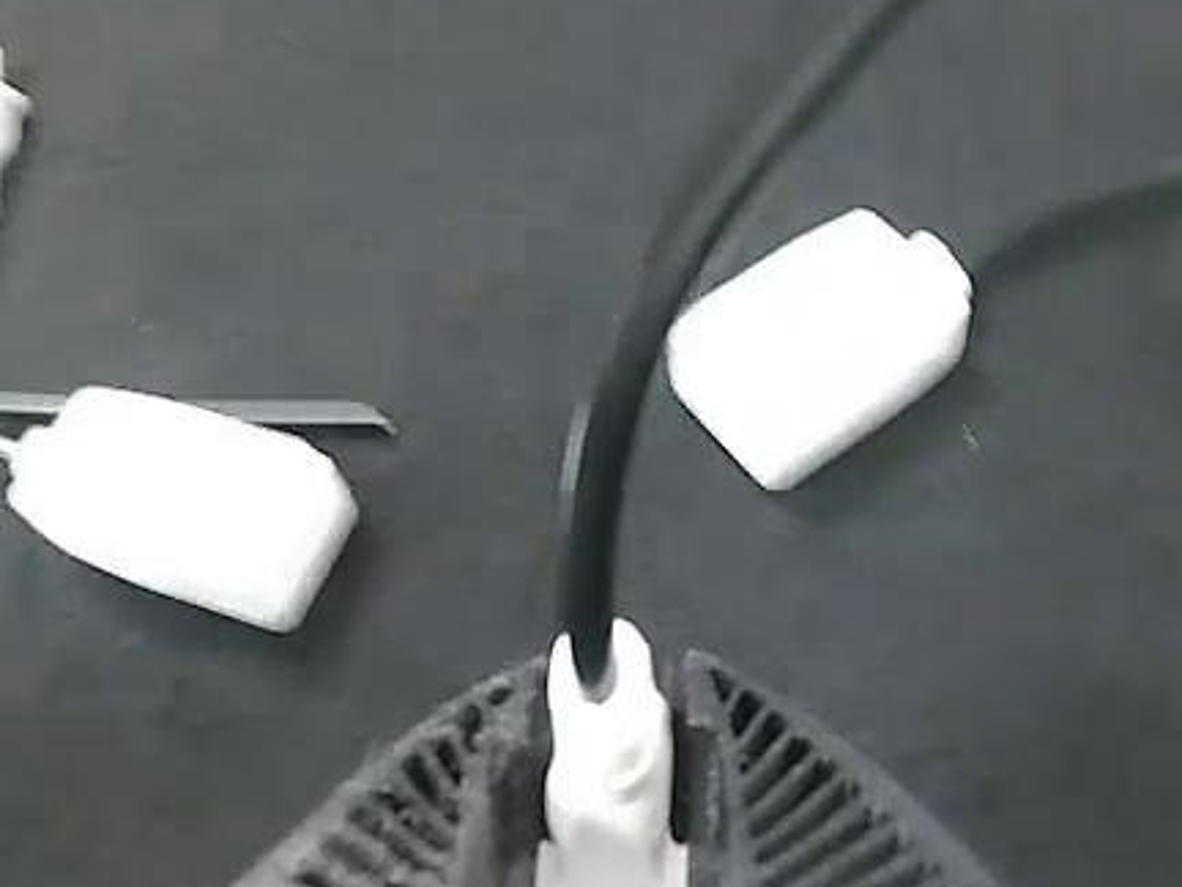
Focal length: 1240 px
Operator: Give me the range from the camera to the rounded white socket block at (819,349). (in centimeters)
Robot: 22
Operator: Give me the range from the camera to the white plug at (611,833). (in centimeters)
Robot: 12
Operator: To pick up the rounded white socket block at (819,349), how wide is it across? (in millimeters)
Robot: 37
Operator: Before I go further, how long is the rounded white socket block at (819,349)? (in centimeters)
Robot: 6
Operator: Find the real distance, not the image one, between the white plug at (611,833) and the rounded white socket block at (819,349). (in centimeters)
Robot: 12
